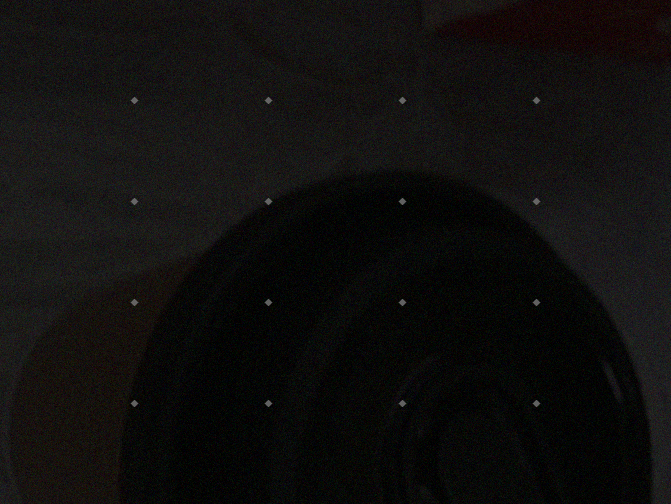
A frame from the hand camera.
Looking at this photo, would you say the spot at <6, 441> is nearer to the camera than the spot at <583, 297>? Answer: nope
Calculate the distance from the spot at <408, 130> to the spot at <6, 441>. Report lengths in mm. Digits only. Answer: 141
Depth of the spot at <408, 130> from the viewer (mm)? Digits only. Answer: 285
